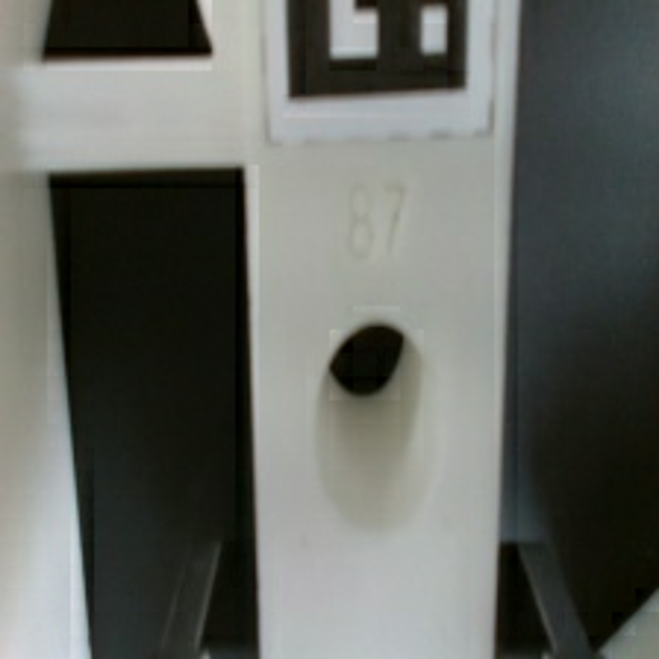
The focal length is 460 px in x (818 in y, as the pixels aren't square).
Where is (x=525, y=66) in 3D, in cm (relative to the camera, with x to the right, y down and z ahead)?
(3.3, -2.5, 8.1)

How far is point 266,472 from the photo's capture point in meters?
0.057

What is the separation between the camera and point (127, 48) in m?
0.080

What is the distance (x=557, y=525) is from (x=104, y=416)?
8.9 cm

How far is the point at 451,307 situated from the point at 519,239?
0.036 m

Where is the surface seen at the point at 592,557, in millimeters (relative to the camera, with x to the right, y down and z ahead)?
(51, 26, 93)

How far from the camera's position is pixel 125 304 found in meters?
0.086

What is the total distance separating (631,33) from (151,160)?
79 millimetres

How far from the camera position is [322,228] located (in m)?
0.054

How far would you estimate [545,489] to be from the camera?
0.091 metres

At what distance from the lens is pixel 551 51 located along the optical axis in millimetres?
80

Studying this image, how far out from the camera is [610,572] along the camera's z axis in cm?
9.3

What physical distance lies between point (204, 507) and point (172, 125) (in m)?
0.047

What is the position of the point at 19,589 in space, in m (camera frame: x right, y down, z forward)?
(-0.058, 0.028, 0.086)

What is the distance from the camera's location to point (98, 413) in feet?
0.291

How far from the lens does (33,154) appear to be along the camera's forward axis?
6.2 centimetres

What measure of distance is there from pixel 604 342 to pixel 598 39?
31mm
